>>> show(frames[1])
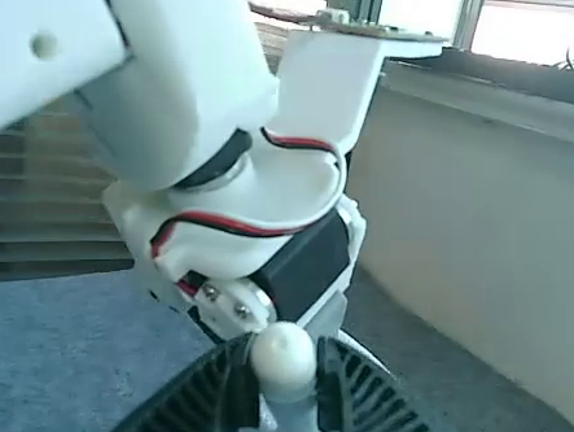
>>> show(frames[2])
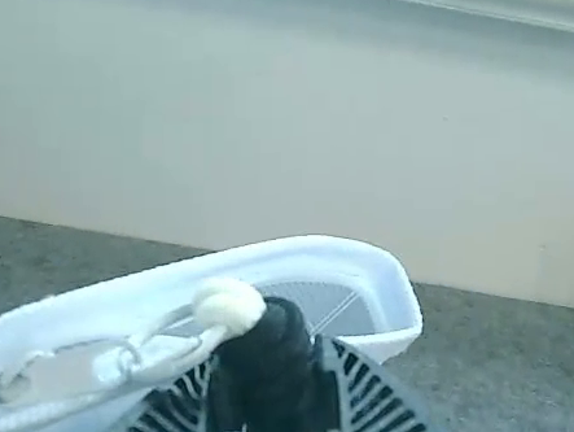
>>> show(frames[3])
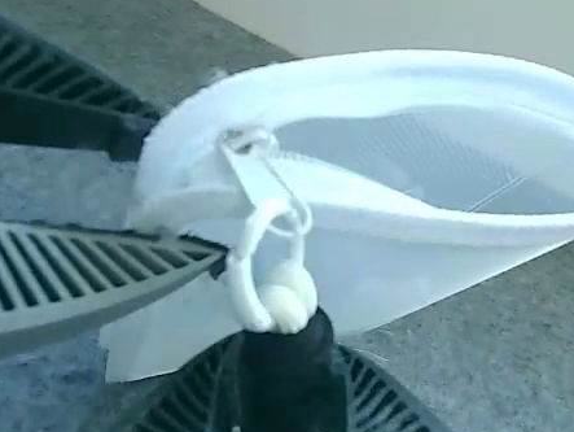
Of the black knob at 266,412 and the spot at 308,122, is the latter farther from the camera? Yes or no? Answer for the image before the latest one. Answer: Yes
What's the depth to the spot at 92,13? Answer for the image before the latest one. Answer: Around 509 mm
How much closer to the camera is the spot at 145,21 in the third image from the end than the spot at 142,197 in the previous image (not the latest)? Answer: 463 mm
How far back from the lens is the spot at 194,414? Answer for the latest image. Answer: Around 96 mm
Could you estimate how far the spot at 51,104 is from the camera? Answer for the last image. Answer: Around 127 mm
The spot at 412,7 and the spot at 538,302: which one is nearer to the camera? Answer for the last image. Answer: The spot at 538,302
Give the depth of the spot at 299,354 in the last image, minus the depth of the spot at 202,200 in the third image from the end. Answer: -57 mm
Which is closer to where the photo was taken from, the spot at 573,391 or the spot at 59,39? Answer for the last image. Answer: The spot at 573,391
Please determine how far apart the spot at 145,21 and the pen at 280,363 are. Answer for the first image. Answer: Around 72 mm
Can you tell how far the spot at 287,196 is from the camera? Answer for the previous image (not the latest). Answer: Around 578 mm
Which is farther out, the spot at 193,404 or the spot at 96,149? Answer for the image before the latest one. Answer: The spot at 96,149
